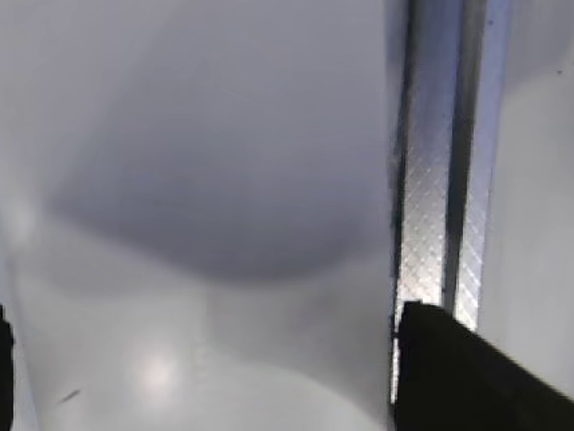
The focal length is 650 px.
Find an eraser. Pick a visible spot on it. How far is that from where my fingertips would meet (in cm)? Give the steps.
Where the fingertips would meet: at (202, 345), depth: about 12.1 cm
Eraser: at (181, 166), depth: about 13.6 cm
Ahead = object depth - fingertip depth = 13.6 - 12.1 = 1.5 cm
Right of the fingertips: about -0.5 cm
Down from the fingertips: about -3.4 cm
Straight-line distance = sqrt(ahead^2 + right^2 + down^2) = sqrt(1.5^2 + (-0.5)^2 + (-3.4)^2) = 3.7 cm
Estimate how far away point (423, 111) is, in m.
0.14
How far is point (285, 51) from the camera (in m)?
0.13
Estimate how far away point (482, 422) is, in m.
0.09
